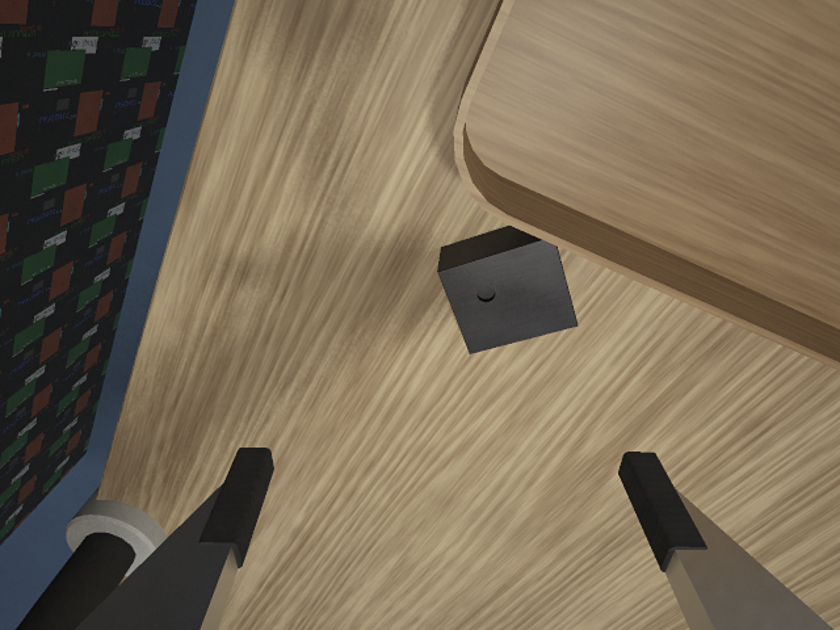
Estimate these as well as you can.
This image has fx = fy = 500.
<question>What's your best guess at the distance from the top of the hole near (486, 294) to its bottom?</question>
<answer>0.004 meters</answer>
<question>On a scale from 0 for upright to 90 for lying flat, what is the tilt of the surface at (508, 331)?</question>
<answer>90°</answer>
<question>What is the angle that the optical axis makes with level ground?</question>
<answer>60°</answer>
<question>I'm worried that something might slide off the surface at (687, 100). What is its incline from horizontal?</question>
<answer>0°</answer>
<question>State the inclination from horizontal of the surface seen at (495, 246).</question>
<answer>89°</answer>
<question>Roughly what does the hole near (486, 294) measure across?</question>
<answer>0.011 meters</answer>
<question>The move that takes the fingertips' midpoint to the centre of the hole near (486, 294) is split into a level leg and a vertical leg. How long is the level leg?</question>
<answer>0.023 meters</answer>
